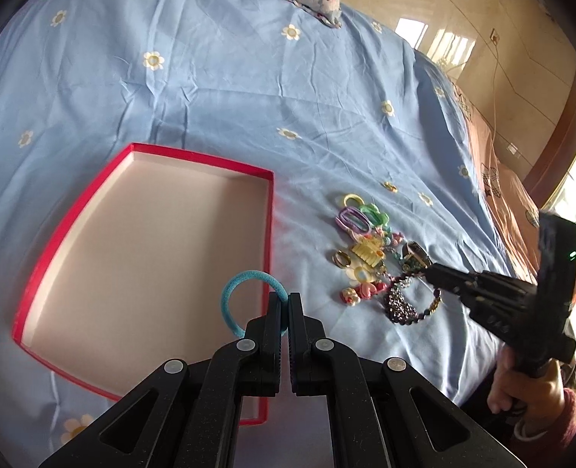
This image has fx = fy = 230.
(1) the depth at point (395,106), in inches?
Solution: 21.5 in
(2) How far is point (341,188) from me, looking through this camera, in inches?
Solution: 13.6 in
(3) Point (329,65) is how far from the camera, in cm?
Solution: 46.8 cm
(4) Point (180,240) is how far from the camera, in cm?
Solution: 21.8 cm
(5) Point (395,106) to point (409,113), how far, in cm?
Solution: 8.0 cm
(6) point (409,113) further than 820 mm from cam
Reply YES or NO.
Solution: NO
